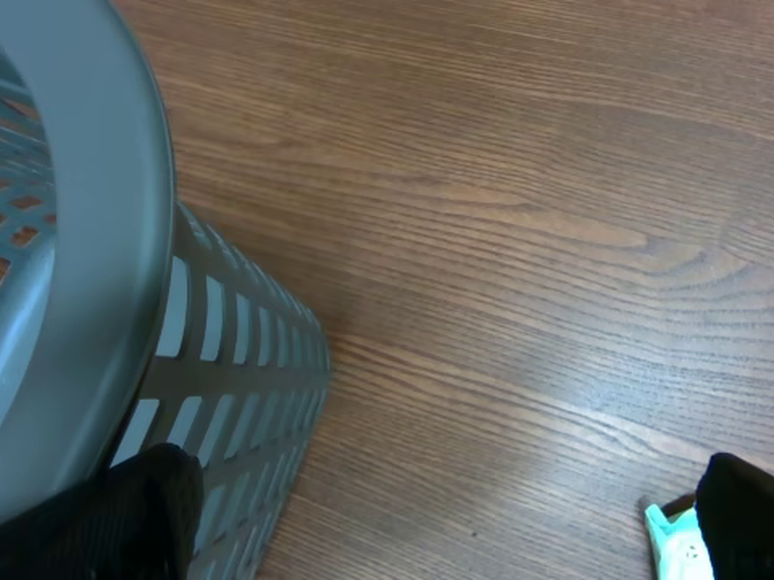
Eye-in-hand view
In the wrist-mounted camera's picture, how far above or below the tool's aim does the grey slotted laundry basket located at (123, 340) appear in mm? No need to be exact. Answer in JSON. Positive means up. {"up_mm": 31}
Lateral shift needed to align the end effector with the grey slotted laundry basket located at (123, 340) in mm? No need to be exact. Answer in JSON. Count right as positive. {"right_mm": -48}
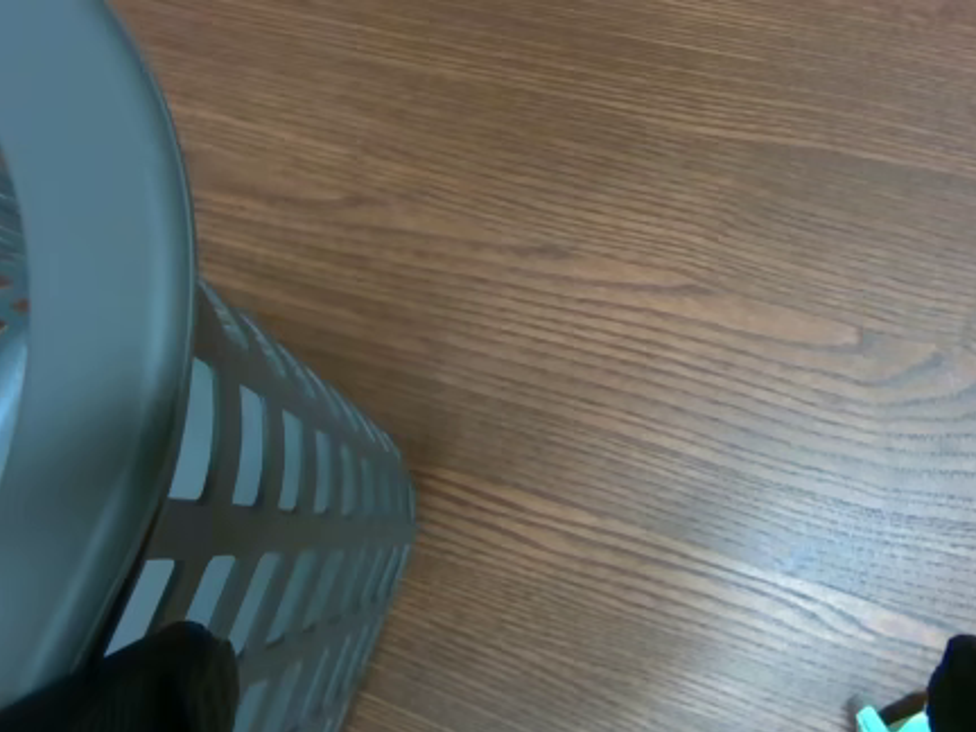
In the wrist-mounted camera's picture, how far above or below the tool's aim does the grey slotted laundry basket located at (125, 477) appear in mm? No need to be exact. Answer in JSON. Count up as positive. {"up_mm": 29}
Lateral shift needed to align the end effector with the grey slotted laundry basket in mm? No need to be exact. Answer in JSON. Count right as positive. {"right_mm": -50}
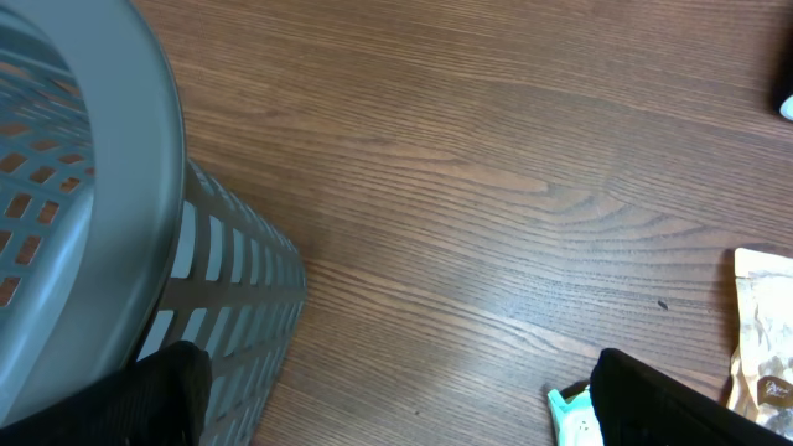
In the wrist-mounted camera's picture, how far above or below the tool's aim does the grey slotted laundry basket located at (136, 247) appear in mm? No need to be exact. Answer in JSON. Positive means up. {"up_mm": 33}
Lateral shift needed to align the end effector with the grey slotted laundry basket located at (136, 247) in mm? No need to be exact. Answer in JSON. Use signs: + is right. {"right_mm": -51}
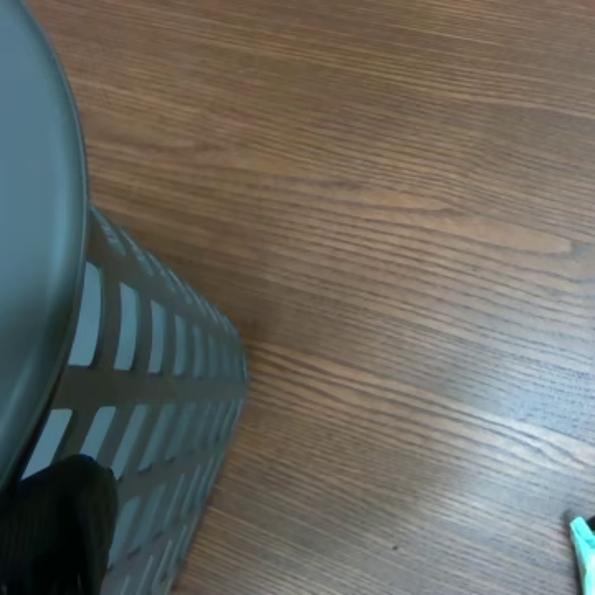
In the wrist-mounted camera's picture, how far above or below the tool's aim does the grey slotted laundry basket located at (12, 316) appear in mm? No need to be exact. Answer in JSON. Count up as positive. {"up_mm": 33}
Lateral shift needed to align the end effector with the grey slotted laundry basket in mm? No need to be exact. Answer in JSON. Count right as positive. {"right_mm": -54}
